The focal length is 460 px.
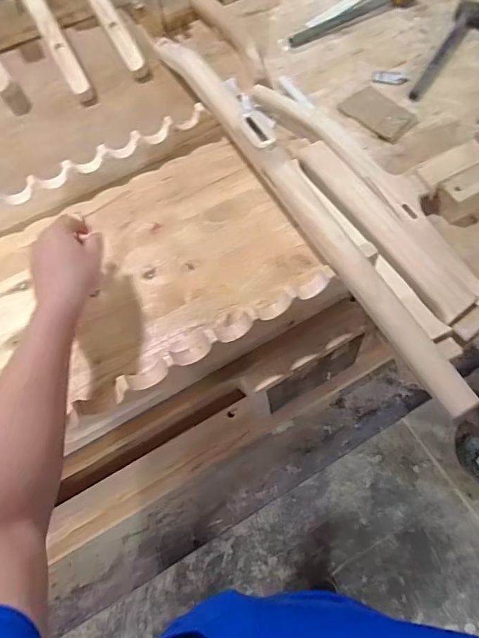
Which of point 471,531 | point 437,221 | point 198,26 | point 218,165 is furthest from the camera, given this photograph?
point 471,531

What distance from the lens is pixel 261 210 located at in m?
0.621

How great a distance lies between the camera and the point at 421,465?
1.312 metres

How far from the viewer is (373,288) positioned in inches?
18.45

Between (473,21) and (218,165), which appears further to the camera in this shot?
(473,21)

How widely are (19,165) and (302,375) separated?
1.852 ft

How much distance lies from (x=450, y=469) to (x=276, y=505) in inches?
20.32

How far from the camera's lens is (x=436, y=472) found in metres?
1.299

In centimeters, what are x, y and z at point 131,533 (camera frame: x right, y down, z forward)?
(-14.4, 29.0, 63.3)

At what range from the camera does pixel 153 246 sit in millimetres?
613

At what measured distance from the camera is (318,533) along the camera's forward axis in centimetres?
126.9

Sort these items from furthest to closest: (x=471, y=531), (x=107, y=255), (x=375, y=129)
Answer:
(x=471, y=531)
(x=375, y=129)
(x=107, y=255)

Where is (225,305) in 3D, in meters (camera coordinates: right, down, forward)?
(-0.016, -0.017, 0.563)

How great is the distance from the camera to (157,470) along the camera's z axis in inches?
24.75

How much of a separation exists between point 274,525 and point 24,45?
1264 mm

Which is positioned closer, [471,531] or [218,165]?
[218,165]

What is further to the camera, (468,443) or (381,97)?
(468,443)

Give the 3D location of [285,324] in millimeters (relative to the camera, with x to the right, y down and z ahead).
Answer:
(56, 7, 537)

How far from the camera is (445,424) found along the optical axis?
1366 mm

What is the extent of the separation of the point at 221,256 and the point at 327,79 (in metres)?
0.624

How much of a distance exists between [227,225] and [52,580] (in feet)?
1.701

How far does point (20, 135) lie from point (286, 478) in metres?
0.693

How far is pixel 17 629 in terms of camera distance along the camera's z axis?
0.797 feet
